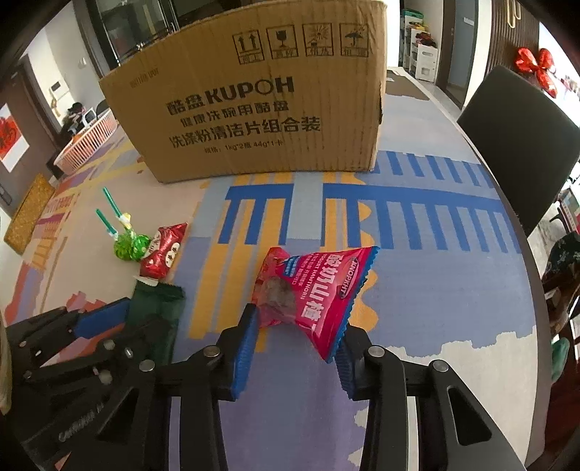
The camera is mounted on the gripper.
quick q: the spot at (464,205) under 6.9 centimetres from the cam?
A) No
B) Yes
A
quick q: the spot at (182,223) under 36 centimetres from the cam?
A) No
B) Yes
B
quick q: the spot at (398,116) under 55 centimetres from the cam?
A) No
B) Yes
B
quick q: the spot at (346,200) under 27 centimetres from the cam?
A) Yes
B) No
A
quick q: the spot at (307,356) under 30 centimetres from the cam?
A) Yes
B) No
A
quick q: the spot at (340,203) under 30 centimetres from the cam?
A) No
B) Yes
B
